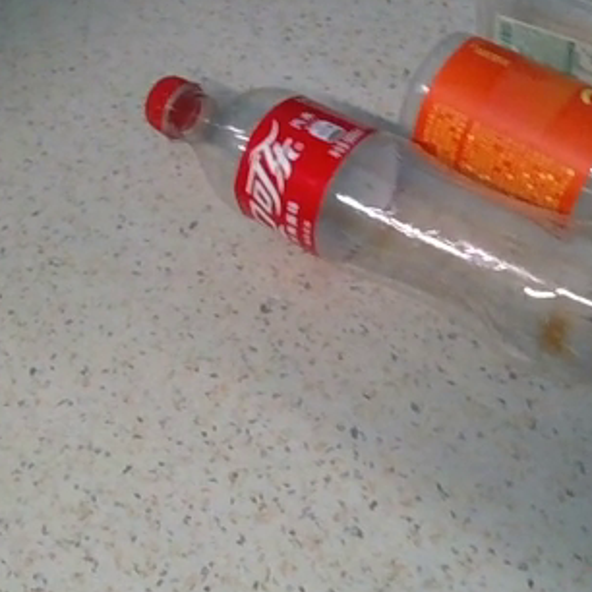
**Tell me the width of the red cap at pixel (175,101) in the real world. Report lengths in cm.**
2.6 cm.

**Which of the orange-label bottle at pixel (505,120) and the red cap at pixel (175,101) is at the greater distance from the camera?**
The red cap.

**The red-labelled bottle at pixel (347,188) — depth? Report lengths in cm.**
30.2 cm.

